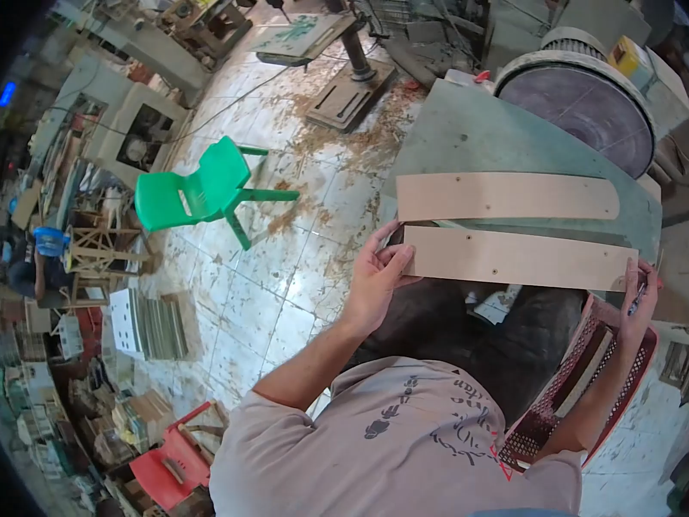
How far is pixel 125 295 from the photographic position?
3.187 feet

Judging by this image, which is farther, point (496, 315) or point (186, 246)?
point (186, 246)

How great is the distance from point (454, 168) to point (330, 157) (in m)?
0.824

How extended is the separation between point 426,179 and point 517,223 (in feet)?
0.476

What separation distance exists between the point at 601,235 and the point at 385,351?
1.360 ft

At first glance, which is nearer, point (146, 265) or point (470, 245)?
point (470, 245)

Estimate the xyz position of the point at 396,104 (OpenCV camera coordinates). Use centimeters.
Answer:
(21.6, -68.0, 101.0)

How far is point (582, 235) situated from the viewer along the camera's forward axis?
27.2 cm

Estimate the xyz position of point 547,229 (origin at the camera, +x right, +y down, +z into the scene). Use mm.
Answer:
(286, -44, 293)

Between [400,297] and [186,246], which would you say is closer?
[400,297]

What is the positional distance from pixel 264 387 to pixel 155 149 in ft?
6.227

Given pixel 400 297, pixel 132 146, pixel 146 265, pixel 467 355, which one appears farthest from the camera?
pixel 146 265

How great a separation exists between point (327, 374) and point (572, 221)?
0.422 m

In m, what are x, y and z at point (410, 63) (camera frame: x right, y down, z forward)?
(0.293, -0.940, 0.990)

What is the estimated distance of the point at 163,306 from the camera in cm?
118.9

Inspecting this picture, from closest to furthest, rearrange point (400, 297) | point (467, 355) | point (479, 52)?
point (467, 355) < point (400, 297) < point (479, 52)

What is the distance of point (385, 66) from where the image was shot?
3.317 ft

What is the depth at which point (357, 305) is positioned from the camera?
12.67 inches

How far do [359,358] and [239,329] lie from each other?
0.887 m

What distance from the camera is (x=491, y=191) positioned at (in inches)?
12.48

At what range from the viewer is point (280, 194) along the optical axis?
3.518ft

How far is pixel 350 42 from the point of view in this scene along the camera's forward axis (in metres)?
0.781

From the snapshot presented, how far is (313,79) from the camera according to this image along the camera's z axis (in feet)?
3.789
